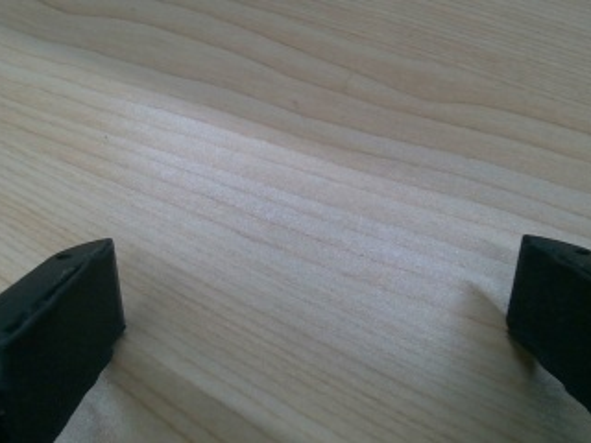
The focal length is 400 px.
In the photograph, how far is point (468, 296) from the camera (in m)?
0.11

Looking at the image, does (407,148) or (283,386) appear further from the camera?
(407,148)

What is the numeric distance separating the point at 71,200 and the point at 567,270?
12.4 cm

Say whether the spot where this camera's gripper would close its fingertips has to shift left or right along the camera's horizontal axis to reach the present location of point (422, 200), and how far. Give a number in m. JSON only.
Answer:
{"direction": "right", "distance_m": 0.033}

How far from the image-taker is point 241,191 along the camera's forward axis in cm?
12.0

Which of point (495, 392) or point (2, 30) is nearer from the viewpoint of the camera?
point (495, 392)

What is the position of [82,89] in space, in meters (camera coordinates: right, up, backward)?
(-0.074, 0.046, -0.135)

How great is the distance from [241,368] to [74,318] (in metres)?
0.04

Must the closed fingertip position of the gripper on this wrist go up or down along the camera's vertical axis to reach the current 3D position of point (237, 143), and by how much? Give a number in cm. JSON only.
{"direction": "up", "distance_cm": 3.1}

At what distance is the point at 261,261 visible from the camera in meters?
0.11

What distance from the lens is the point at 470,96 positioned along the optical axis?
138 mm

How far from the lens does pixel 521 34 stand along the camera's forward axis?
0.503 feet

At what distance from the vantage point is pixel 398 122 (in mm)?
133

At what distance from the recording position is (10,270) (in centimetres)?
10.7

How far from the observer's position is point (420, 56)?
14.6cm

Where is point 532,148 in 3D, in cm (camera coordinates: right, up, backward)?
(7.5, 2.3, -13.0)

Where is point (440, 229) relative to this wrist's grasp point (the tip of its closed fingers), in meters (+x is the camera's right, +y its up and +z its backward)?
(0.037, 0.004, -0.003)

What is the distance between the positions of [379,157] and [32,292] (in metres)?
0.10

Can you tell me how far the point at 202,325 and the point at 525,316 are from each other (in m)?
0.07

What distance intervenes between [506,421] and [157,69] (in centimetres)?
14.8

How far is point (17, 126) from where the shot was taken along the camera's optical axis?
12.8 centimetres

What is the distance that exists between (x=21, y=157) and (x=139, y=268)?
5.7 centimetres

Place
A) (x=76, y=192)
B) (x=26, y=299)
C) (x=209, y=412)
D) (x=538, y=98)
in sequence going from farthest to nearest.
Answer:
(x=538, y=98) → (x=76, y=192) → (x=209, y=412) → (x=26, y=299)

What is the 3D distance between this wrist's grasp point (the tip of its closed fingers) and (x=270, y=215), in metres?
0.01

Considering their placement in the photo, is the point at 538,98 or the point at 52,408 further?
the point at 538,98

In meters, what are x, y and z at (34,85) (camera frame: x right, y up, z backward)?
(-0.091, 0.047, -0.135)

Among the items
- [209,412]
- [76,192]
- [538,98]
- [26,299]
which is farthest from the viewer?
[538,98]
